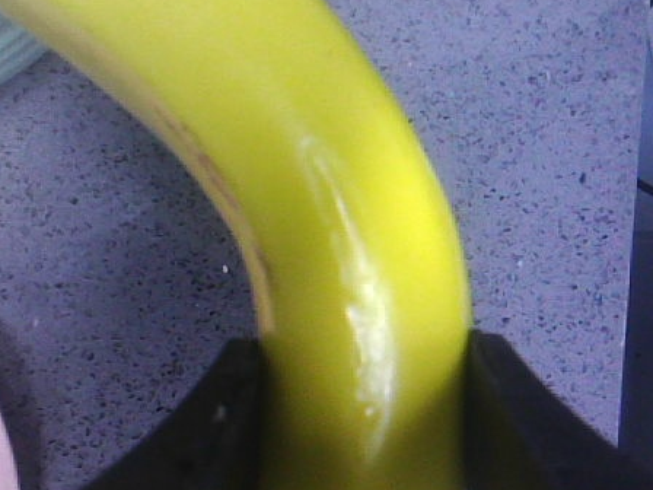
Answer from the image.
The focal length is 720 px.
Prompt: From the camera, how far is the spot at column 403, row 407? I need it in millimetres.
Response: About 89 millimetres.

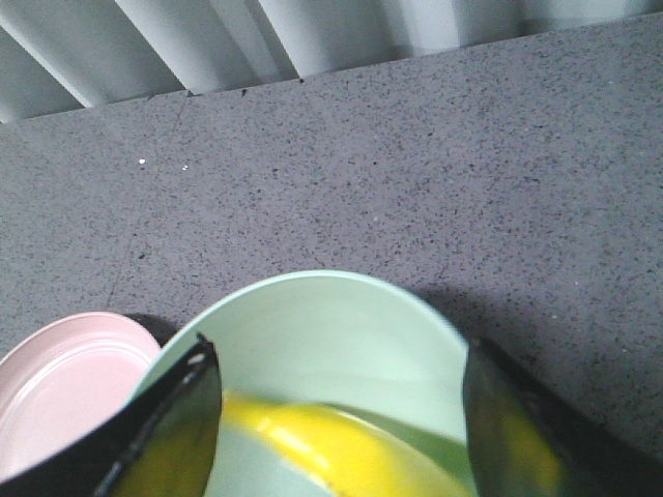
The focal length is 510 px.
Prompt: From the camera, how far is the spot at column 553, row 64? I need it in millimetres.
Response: About 395 millimetres.

